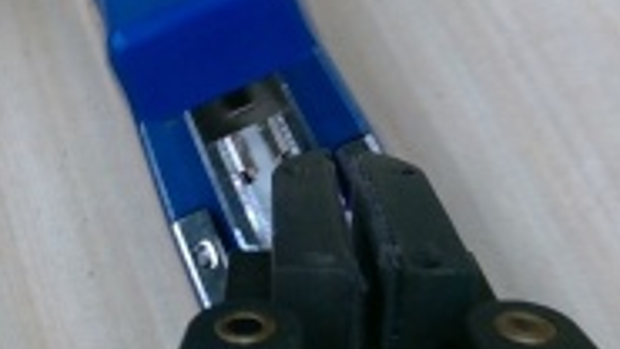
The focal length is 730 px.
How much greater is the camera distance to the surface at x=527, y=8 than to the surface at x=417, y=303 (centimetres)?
12.4 centimetres
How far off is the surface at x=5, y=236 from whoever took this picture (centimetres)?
19.4 centimetres
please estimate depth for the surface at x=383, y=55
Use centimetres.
20.0 centimetres
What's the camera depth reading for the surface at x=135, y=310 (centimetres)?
18.5 centimetres
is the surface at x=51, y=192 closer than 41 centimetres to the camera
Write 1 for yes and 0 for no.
1
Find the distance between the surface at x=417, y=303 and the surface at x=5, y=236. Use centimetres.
14.9 centimetres
